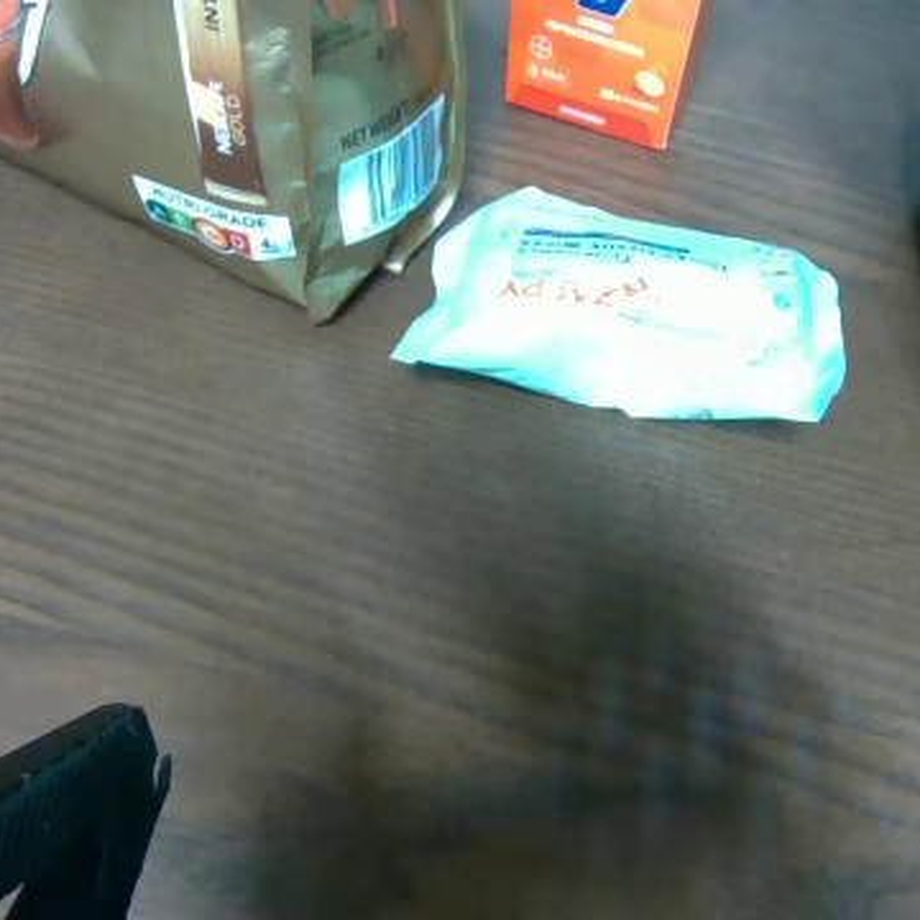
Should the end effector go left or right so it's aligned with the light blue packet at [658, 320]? Right
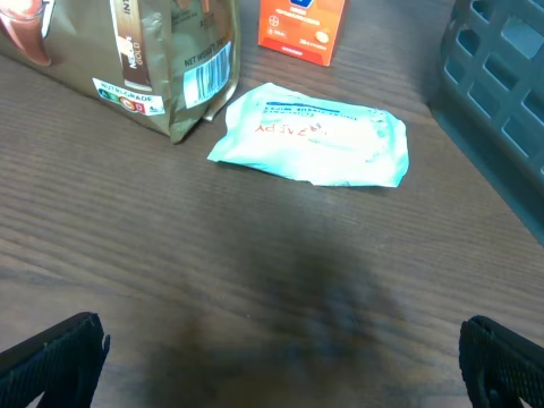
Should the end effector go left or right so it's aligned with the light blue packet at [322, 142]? Right
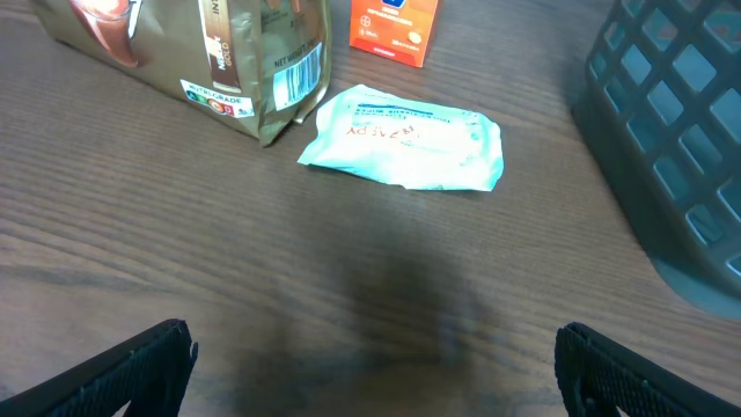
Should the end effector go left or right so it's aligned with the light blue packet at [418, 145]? Right
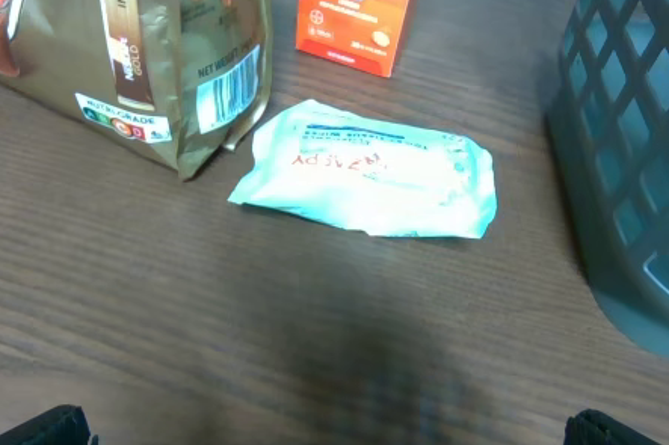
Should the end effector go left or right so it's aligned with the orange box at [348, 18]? Right
